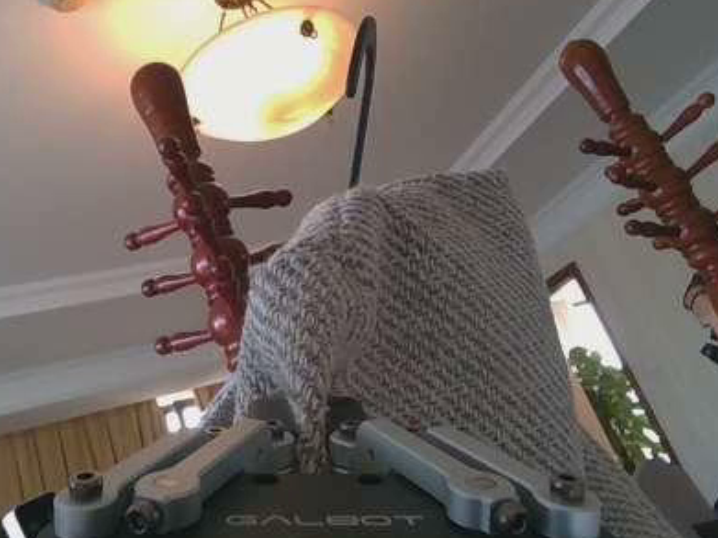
Question: How far back from the lens is point x=489, y=48?
Answer: 10.2 feet

Question: How far away does point x=202, y=188 sit from the point where this was shot?
Answer: 3.4 feet

Question: Estimate the camera's range to point x=667, y=94.
Answer: 13.0 feet

Question: So how far away from us is point x=180, y=386 in this picture?
Answer: 16.3 feet

Question: Let me know the depth of point x=201, y=190.
Answer: 3.3 feet

Question: 8 feet — is point x=623, y=333 closer than that to the camera? Reply YES or NO.
Answer: NO

Question: What's the depth to point x=21, y=6?
Answer: 6.4 feet

Question: distance point x=489, y=48 and point x=180, y=386
Answer: 10.2 feet

